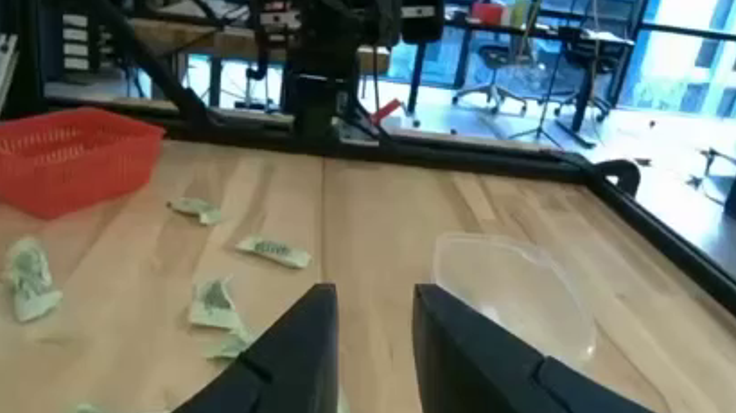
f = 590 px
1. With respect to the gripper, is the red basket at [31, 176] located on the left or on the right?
Confirmed: left.
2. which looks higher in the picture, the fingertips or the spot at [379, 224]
In the picture, the spot at [379, 224] appears higher than the fingertips.
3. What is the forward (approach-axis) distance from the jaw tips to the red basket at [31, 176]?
Roughly 36.1 centimetres ahead of the tips.
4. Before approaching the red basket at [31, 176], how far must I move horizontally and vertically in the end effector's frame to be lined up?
It's 25.6 centimetres left and 8.1 centimetres down in the gripper's frame.
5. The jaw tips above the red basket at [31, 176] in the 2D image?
No.
